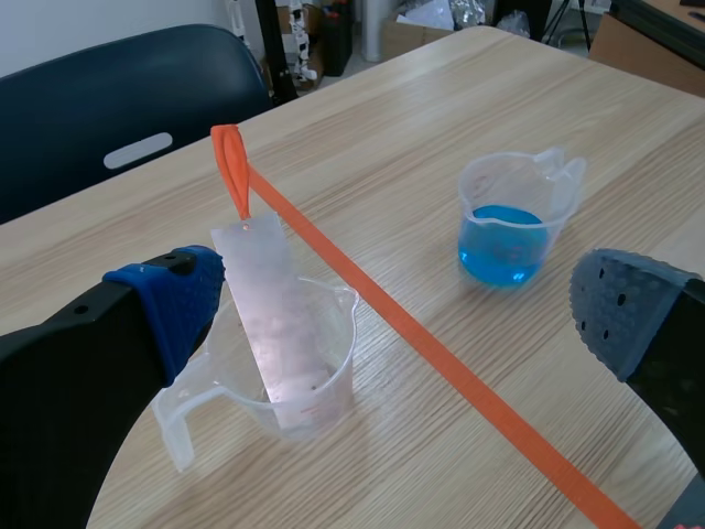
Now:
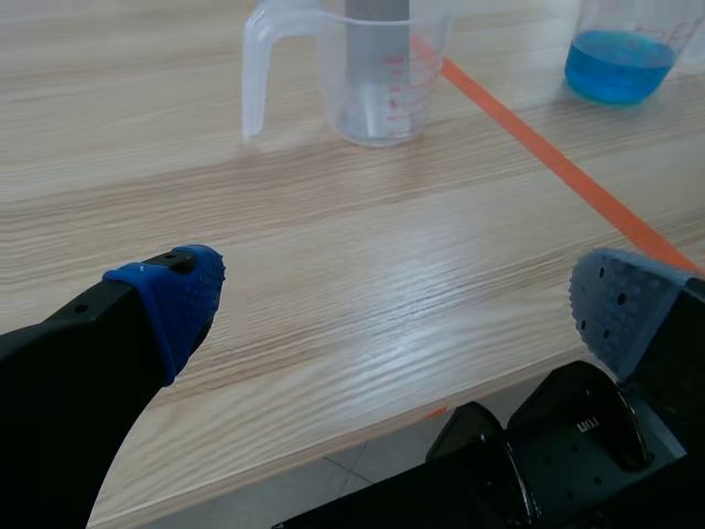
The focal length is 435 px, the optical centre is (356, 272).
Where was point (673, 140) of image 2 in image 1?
[568, 324]
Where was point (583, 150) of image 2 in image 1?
[497, 366]
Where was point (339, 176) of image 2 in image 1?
[287, 489]
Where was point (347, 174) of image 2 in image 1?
[294, 484]
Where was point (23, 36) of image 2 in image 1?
out of view
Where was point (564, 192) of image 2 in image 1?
[493, 438]
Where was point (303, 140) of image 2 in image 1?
[238, 441]
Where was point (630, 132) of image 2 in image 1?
[532, 324]
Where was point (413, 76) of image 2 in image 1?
[333, 400]
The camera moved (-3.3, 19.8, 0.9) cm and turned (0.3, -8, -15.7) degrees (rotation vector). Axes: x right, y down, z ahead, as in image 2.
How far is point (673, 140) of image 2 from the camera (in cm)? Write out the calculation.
Same point in image 1: (568, 324)
Lens distortion: small
Corrected for the turn = (568, 324) rotated by (-0.3, 8, 15.7) degrees = (624, 399)
Disparity in y = 399 - 140 = 259 px
Pixels from centre = 399 - 272 = 127 px
Depth = (focal length · move down - pixels from centre · move ahead) / disparity = (435 · 19.8 - 127 · 0.9) / 259 = (8613 - 114.3) / 259 = 8498.7 / 259 = 32.8 cm
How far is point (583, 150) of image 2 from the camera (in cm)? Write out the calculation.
Same point in image 1: (497, 366)
Lens distortion: small
Corrected for the turn = (497, 366) rotated by (-0.3, 8, 15.7) degrees = (534, 419)
Disparity in y = 419 - 150 = 269 px
Pixels from centre = 419 - 272 = 147 px
Depth = (focal length · move down - pixels from centre · move ahead) / disparity = (435 · 19.8 - 147 · 0.9) / 269 = (8613 - 132.3) / 269 = 8480.7 / 269 = 31.5 cm
